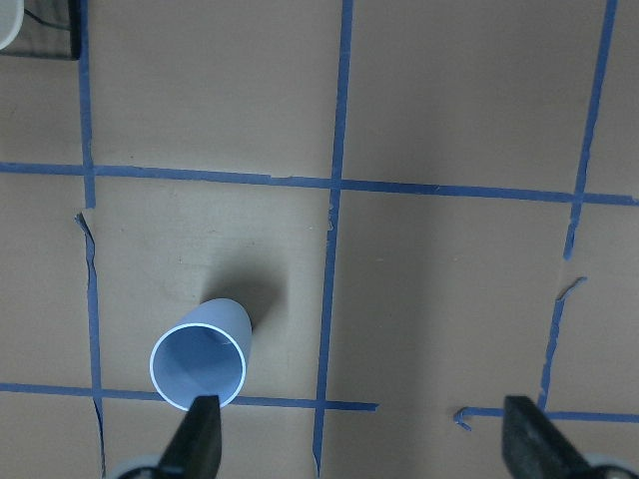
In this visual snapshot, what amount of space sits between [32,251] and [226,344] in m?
0.215

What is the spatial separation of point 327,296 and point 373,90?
0.208 m

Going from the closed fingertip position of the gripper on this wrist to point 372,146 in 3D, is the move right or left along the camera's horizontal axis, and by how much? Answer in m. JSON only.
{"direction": "right", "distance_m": 0.036}

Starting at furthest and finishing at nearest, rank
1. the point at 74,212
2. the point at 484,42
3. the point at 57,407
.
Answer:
the point at 57,407, the point at 74,212, the point at 484,42

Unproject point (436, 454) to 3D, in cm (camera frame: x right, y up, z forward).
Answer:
(12.7, -23.7, 51.4)

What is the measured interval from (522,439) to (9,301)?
20.11 inches

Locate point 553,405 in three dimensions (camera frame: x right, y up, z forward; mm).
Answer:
(252, -179, 503)

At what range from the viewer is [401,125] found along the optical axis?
1.452 feet

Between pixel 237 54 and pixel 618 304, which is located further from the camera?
pixel 618 304

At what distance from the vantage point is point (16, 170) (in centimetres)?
44.7

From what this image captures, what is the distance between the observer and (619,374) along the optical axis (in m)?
0.496

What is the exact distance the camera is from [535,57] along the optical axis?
0.431 meters

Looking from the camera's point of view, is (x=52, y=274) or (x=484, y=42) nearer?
(x=484, y=42)

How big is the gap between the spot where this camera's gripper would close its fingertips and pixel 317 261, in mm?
311

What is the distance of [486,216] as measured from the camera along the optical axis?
0.461 m

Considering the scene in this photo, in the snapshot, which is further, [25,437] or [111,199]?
[25,437]

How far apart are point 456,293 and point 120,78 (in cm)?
38.9

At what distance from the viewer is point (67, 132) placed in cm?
44.1

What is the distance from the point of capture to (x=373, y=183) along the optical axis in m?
0.453

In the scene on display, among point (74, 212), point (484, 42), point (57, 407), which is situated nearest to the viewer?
point (484, 42)

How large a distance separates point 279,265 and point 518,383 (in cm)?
28.7

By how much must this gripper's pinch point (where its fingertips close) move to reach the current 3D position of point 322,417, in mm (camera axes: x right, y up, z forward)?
(-12, -134, 344)

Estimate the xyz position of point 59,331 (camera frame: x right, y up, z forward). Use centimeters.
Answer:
(-27.4, -9.4, 48.1)

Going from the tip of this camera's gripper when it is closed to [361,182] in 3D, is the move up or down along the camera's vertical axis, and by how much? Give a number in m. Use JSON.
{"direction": "up", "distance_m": 0.115}

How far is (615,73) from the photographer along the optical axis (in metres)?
0.434

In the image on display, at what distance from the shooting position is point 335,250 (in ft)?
1.531

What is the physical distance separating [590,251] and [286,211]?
31.1 centimetres
